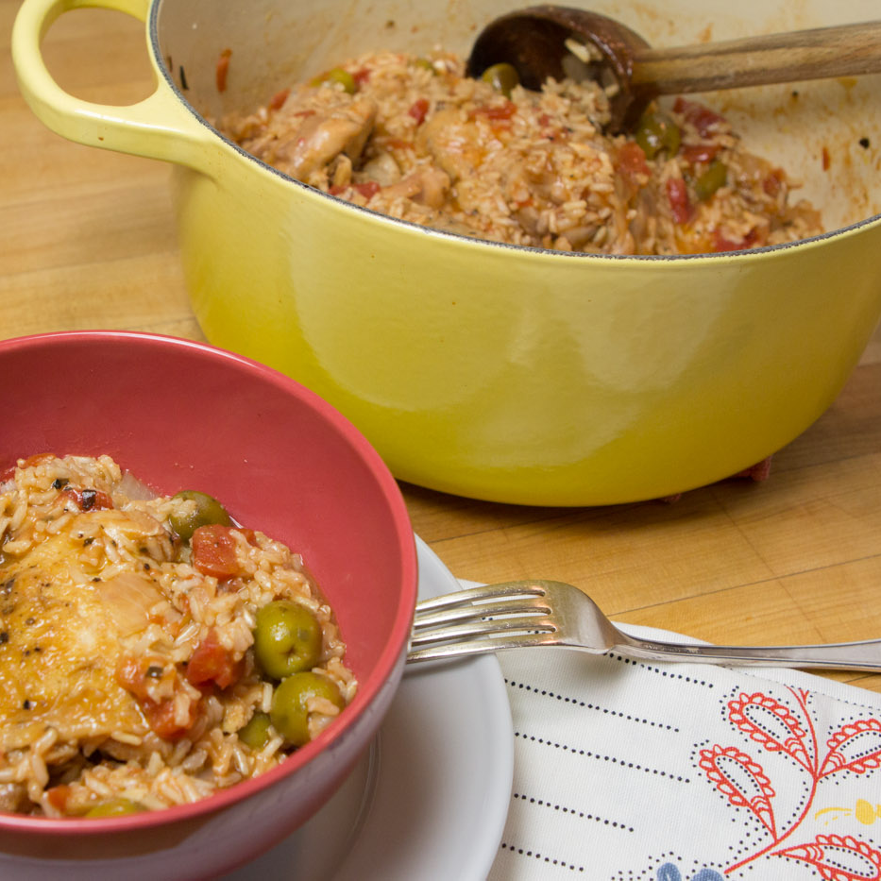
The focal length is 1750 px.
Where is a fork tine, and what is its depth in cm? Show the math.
Location: (477, 647)
Endpoints: (409, 655), (549, 637)
Apparent size = sqrt((549 - 409)^2 + (655 - 637)^2) = 141 px
Actual size ≈ 3.5 cm
Distance from the camera = focal length * actual size / apparent size = 1750 * 3.5 / 141 = 43.4 cm
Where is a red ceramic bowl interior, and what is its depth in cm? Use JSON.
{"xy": [80, 415], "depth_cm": 46.8}
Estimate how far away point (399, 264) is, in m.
0.45
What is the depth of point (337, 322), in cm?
47.6
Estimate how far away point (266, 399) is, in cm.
44.8
